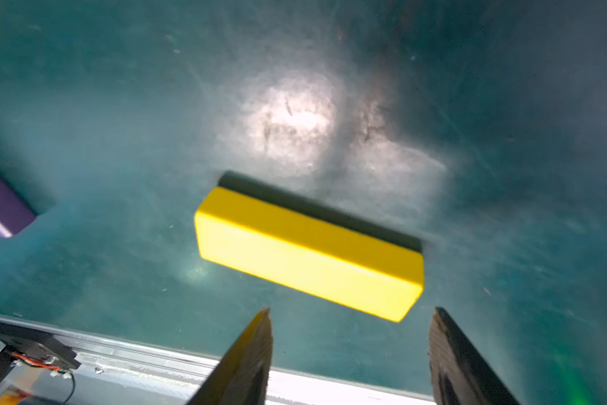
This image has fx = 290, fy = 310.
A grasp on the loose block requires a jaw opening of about 3 centimetres.
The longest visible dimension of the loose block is 9 centimetres.
